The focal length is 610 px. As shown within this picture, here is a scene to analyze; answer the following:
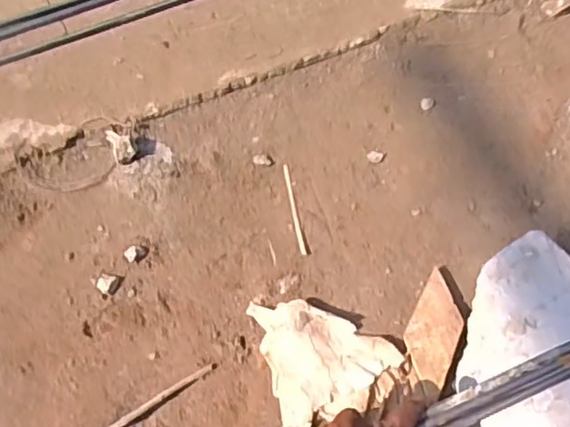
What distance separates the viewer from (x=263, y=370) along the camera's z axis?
54.2 centimetres

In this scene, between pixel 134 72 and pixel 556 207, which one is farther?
pixel 134 72

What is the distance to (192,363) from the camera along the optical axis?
21.57 inches

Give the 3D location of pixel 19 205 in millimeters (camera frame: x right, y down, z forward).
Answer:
(-276, -8, 640)

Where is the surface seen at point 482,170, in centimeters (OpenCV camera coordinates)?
(20.5, -4.4, 63.1)

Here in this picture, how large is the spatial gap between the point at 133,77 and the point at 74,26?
0.113 meters

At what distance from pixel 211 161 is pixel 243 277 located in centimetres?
14.1

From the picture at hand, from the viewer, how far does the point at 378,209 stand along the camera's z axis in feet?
2.012

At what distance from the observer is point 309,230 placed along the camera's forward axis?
1.992ft

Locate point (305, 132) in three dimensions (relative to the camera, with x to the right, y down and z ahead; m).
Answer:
(0.023, -0.089, 0.671)

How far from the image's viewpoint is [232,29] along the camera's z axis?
0.720 m

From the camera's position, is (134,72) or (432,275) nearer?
(432,275)

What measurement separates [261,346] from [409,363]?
13.1 centimetres

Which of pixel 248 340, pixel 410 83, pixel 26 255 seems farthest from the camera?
pixel 410 83

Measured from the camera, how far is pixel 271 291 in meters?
0.579

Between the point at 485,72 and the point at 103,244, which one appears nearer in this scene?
the point at 103,244

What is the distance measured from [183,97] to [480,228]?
347mm

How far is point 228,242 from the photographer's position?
2.002 ft

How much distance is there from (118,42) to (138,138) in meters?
0.133

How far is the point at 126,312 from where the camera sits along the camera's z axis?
1.892 ft

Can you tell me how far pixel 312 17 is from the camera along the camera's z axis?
2.366 ft

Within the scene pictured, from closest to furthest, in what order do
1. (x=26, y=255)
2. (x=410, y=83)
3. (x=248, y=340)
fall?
1. (x=248, y=340)
2. (x=26, y=255)
3. (x=410, y=83)
